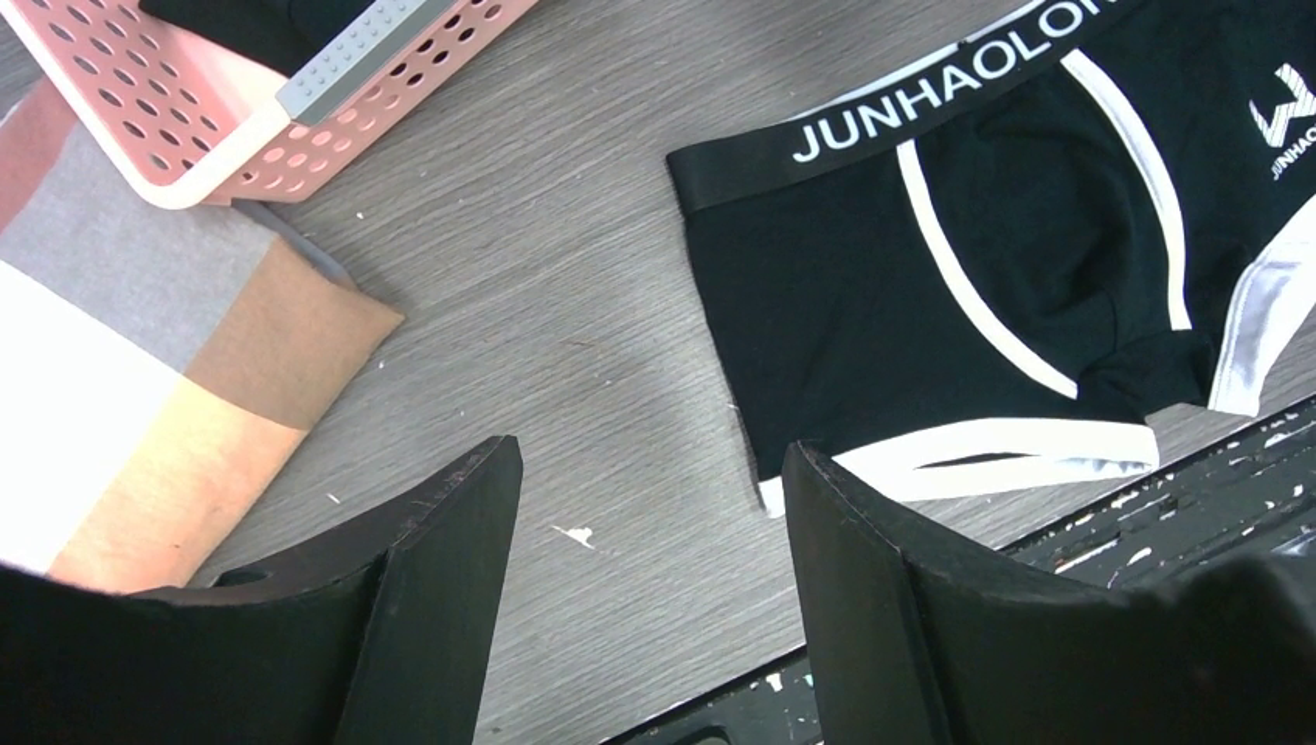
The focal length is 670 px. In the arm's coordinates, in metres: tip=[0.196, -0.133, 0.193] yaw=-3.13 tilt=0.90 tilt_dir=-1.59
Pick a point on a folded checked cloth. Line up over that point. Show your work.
Folded checked cloth: at (140, 373)
Going straight down, the gripper lands at: (635, 423)
Gap right in the picture ≈ -0.209 m
Gap up in the picture ≈ 0.022 m
Picture right, in the arm's axes = (cos(yaw), sin(yaw)) = (cos(-3.13), sin(-3.13)) = (-1.000, -0.012)
Picture up, in the arm's axes = (-sin(yaw), cos(yaw)) = (0.012, -1.000)
Move = gap right · picture right + gap up · picture up = -0.209 · (-1.000, -0.012) + 0.022 · (0.012, -1.000) = (0.209, -0.019) m
New position = tip + move = (0.196, -0.133) + (0.209, -0.019) = (0.405, -0.152) m
Distance to move = √(0.209² + (-0.019)²) = 0.210 m
Lined up already (within 0.02 m)? 0.210 ≥ 0.02, so no
